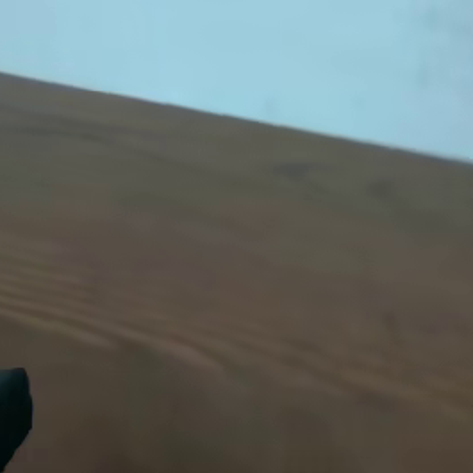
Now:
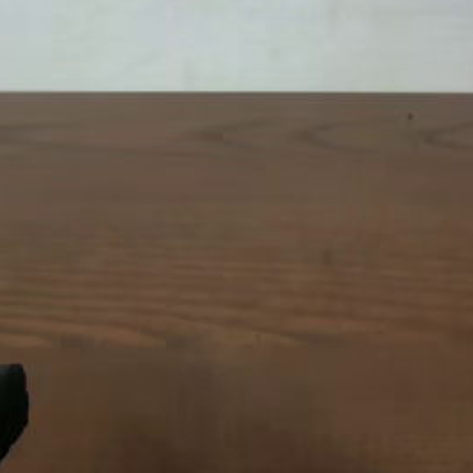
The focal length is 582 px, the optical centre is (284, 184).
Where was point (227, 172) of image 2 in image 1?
[297, 210]
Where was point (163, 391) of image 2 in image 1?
[216, 417]
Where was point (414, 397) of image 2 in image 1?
out of view
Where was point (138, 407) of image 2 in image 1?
[191, 428]
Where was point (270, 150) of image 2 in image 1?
[340, 196]
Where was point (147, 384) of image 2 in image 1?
[201, 406]
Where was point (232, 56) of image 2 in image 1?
[317, 97]
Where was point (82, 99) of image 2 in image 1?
[166, 111]
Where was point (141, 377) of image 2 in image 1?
[197, 398]
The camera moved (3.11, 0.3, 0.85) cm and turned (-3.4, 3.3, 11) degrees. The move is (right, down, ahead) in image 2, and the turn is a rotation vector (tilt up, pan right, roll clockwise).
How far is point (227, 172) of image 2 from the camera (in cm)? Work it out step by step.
Same point in image 1: (297, 210)
Lens distortion: small
Corrected for the turn = (297, 210) rotated by (3.4, -3.3, -11) degrees = (265, 176)
Shift in x = 265 - 227 = 38 px
Pixels from centre = 265 - 284 = -19 px
Depth = (focal length × move right - pixels from centre × move ahead) / shift = (582 × 3.11 - (-19) × 0.85) / 38 = (1810.02 - (-16.15)) / 38 = 1826.17 / 38 = 48.1 cm
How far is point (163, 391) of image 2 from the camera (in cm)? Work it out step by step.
Same point in image 1: (216, 417)
Lens distortion: small
Corrected for the turn = (216, 417) rotated by (3.4, -3.3, -11) degrees = (226, 391)
Shift in x = 226 - 163 = 63 px
Pixels from centre = 226 - 284 = -58 px
Depth = (focal length × move right - pixels from centre × move ahead) / shift = (582 × 3.11 - (-58) × 0.85) / 63 = (1810.02 - (-49.3)) / 63 = 1859.32 / 63 = 29.5 cm
